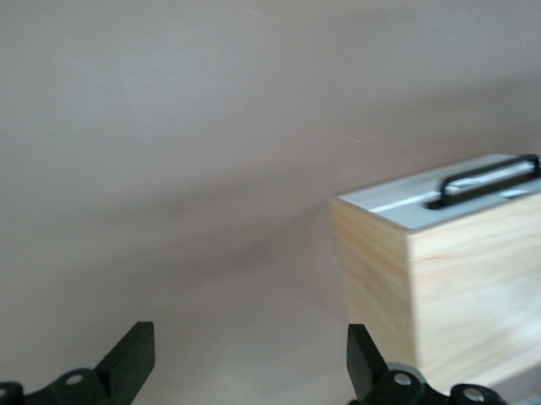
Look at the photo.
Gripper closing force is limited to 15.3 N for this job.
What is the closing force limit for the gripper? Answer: 15.3 N
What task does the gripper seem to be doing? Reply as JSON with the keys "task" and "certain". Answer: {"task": "possibly approaching a wooden box with a handle on its lid", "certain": false}
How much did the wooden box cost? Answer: The photo doesn't show the price, so I can't tell.
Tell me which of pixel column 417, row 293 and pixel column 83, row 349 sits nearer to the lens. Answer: Pixel column 417, row 293
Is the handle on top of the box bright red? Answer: No, the handle is black.
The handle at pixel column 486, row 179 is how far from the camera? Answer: 44.6 centimetres
